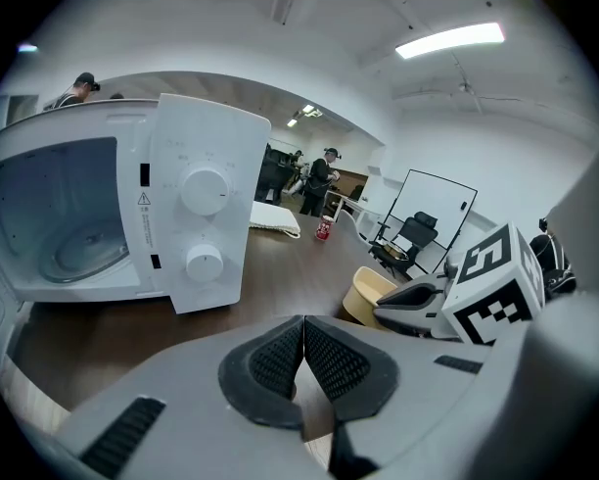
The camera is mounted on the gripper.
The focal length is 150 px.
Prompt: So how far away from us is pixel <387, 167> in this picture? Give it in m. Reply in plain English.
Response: About 2.66 m from the camera.

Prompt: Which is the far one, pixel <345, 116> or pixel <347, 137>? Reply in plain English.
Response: Farther: pixel <347, 137>

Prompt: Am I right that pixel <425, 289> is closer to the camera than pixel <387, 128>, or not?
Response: yes

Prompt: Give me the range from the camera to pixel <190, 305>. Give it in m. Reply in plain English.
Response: 0.16 m from the camera.

